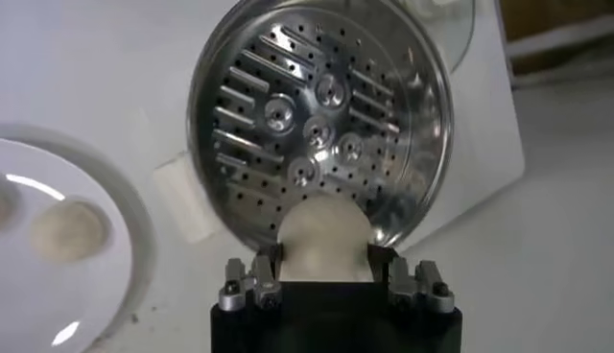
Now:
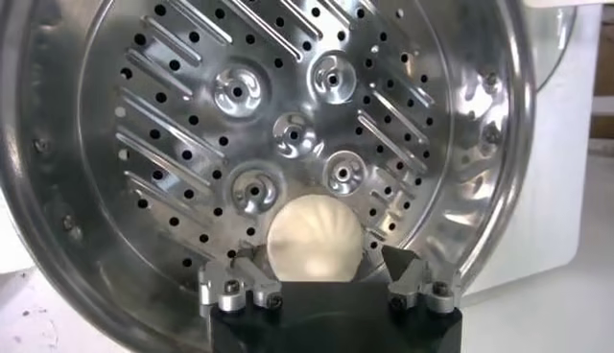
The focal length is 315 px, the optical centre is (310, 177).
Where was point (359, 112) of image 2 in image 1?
[350, 108]
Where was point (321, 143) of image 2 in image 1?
[333, 132]
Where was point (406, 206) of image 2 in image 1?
[393, 158]
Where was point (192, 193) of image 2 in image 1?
[266, 182]
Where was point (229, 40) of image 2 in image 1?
[266, 86]
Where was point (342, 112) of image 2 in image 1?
[340, 111]
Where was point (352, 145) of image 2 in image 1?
[351, 128]
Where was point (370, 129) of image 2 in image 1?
[359, 116]
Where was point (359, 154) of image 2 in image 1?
[357, 133]
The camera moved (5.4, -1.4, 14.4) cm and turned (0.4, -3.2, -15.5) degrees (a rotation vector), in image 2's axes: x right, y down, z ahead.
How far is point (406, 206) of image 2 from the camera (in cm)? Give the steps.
In image 1: (393, 158)
Lens distortion: small
Corrected for the turn = (393, 158) rotated by (-0.4, 3.2, 15.5) degrees = (414, 186)
Parallax in y = 186 − 206 = -20 px
Pixels from centre = 186 − 177 = 9 px
Depth = (focal length × move down − pixels from centre × move ahead) / parallax = (315 × (-1.4) − 9 × 14.4) / (-20) = (-441 − 129.6) / (-20) = -570.6 / (-20) = 28.5 cm
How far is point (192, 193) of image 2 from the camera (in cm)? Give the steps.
In image 1: (266, 182)
Lens distortion: small
Corrected for the turn = (266, 182) rotated by (-0.4, 3.2, 15.5) degrees = (284, 175)
Parallax in x = 284 − 192 = 92 px
Pixels from centre = 284 − 310 = -26 px
Depth = (focal length × move right − pixels from centre × move ahead) / parallax = (315 × 5.4 − (-26) × 14.4) / 92 = (1701 − (-374.4)) / 92 = 2075.4 / 92 = 22.6 cm
